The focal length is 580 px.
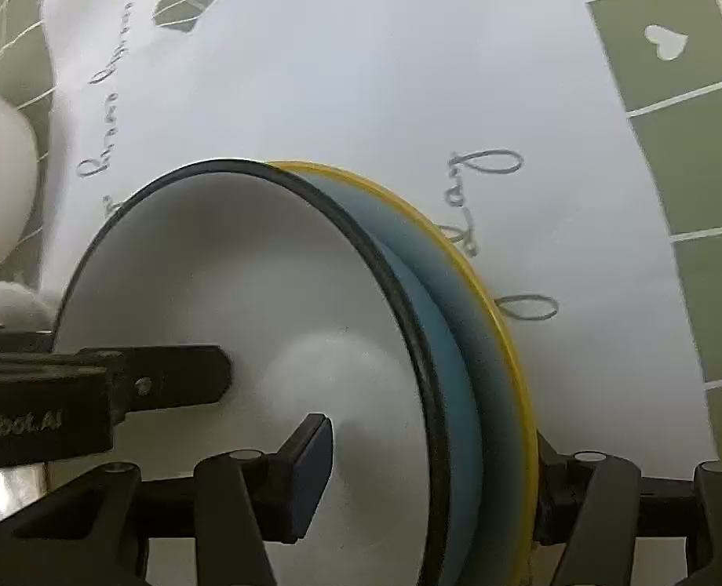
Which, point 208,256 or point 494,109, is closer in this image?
point 208,256

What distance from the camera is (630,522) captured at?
0.230ft

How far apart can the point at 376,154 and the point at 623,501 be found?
160 millimetres

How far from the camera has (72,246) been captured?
11.10 inches

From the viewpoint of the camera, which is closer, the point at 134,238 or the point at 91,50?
the point at 134,238

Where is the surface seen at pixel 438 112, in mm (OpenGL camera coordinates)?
(27, 65, -202)

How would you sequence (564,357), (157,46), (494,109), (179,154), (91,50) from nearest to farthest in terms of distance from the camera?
(564,357) < (494,109) < (179,154) < (157,46) < (91,50)

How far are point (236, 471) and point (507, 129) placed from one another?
0.147m

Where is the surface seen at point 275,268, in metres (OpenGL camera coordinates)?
(-0.021, 0.006, -0.143)

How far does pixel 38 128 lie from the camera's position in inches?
12.67

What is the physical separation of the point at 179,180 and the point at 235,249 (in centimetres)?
2.3

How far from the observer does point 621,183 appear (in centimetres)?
17.0

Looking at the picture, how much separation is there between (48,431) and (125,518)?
47 millimetres

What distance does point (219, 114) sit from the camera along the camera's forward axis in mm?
249

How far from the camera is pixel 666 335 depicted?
15.4cm

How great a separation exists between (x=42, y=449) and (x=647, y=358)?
15.7cm

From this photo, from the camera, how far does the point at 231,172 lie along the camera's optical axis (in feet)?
0.402

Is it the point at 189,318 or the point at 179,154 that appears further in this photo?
the point at 179,154

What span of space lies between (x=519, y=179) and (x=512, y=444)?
0.110 m

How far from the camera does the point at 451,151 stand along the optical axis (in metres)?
0.197

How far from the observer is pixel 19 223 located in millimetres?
300

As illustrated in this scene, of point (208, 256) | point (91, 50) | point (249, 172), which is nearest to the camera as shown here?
point (249, 172)

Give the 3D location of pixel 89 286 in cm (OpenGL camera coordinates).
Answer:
(-7.0, 0.2, -14.1)
